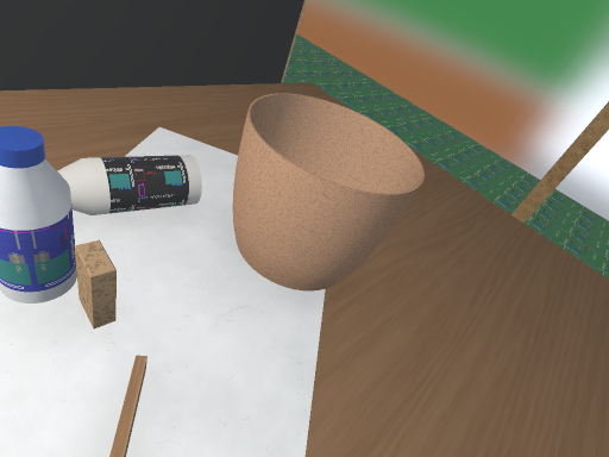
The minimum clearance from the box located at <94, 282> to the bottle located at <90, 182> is 86 millimetres.
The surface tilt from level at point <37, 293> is 89 degrees.
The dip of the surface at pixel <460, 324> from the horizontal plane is 0 degrees.
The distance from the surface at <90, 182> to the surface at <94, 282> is 132 millimetres.
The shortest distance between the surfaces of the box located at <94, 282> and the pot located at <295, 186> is 127 millimetres.
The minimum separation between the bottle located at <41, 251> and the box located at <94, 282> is 13 millimetres.
